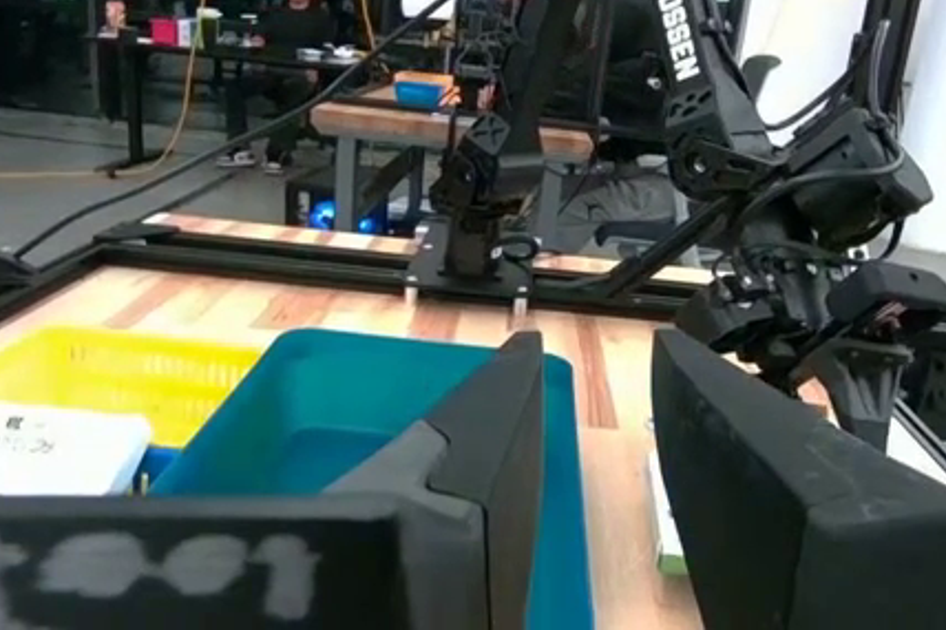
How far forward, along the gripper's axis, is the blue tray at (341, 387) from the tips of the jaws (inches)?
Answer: 12.5 in.
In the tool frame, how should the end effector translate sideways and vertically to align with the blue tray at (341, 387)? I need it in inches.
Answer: It's 5.7 in left and 7.9 in down.
